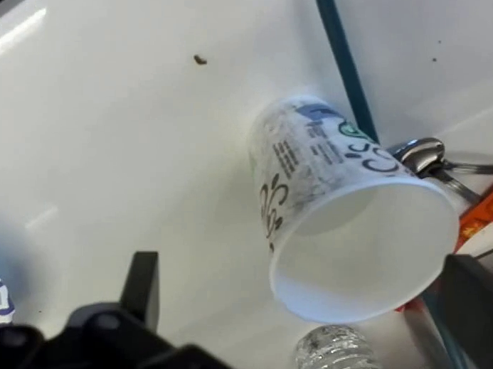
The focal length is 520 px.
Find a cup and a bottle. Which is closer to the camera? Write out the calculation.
Cup: at (361, 228), depth: about 29.1 cm
Bottle: at (336, 360), depth: about 41.9 cm
Comparison: 29.1 < 41.9
Closer: cup
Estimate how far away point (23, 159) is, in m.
0.31
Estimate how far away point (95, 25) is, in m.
0.27
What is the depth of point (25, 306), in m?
0.38
